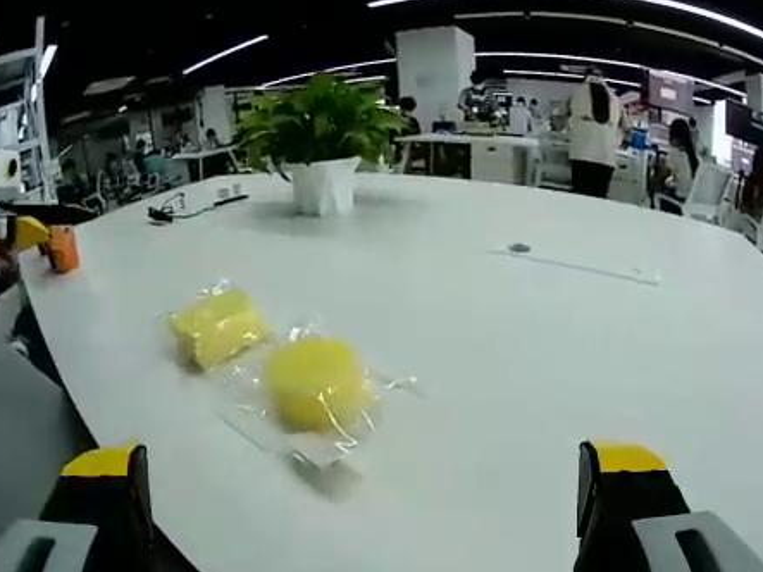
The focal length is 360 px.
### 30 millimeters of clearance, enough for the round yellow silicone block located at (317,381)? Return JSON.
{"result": false}

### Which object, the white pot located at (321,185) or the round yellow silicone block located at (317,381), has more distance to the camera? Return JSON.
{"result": "white pot"}

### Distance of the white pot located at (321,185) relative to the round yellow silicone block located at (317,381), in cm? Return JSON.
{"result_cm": 58.7}

